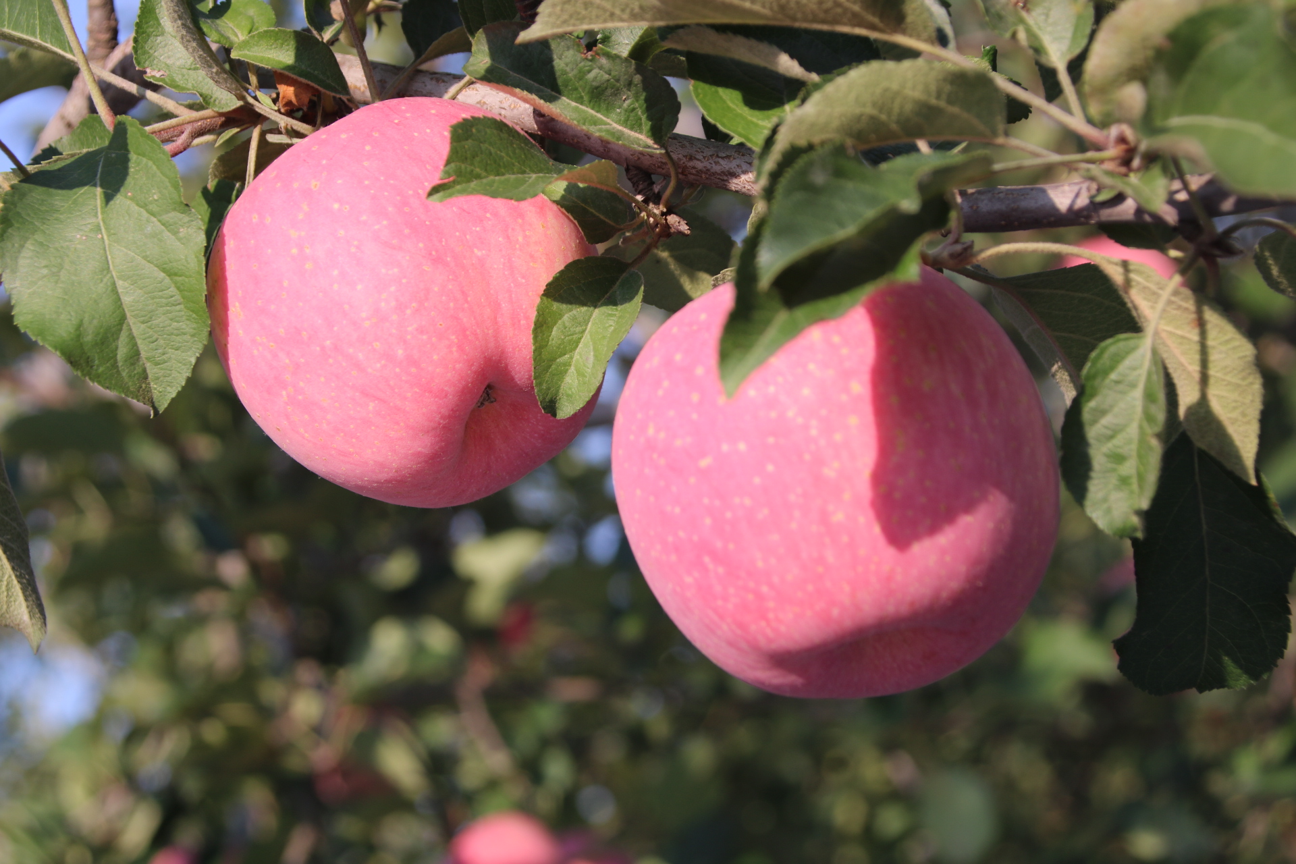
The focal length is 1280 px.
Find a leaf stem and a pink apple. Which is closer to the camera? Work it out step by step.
Leaf stem: pixel (1054, 160), depth ~ 22.5 cm
Pink apple: pixel (842, 491), depth ~ 25.6 cm
Depths: 22.5 < 25.6
Closer to the camera: leaf stem
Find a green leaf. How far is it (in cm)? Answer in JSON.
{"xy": [892, 109], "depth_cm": 22.5}
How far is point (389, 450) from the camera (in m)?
0.30
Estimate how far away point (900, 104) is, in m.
0.22
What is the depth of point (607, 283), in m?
0.29
